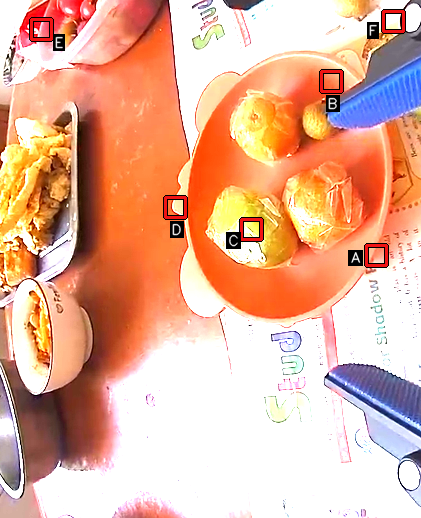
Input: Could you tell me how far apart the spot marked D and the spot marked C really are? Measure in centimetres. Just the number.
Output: 7.8
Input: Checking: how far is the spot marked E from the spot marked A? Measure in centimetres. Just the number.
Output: 47.1
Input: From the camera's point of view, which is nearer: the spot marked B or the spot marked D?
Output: spot marked B
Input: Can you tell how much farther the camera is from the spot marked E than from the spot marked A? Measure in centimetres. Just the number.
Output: 21.6
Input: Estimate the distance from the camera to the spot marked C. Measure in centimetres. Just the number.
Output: 20.2
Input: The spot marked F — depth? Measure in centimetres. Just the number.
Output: 18.8
